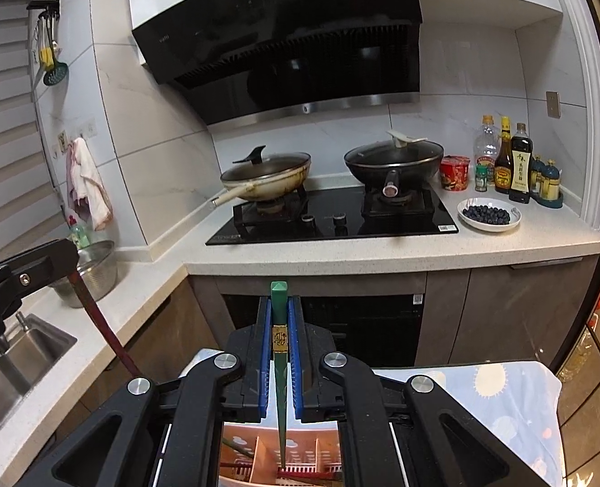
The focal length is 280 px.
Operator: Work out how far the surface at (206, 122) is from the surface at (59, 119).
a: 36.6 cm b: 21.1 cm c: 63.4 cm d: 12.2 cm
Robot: c
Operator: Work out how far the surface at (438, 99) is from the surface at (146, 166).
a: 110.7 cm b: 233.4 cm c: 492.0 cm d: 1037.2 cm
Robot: a
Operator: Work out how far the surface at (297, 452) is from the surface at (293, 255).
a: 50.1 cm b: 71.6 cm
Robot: a
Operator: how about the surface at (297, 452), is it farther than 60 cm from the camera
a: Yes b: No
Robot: b
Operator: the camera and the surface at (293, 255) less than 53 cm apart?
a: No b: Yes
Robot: a
